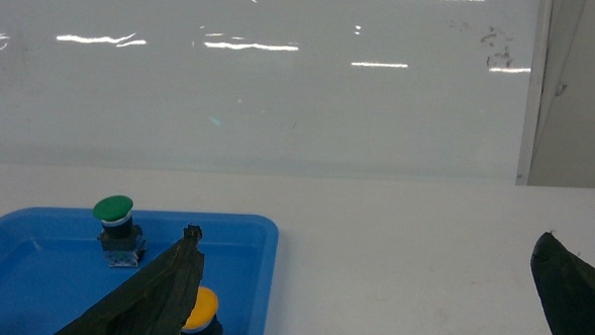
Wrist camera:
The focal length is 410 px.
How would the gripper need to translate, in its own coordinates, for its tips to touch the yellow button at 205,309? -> left 4.3 inches, down 7.6 inches, forward 5.5 inches
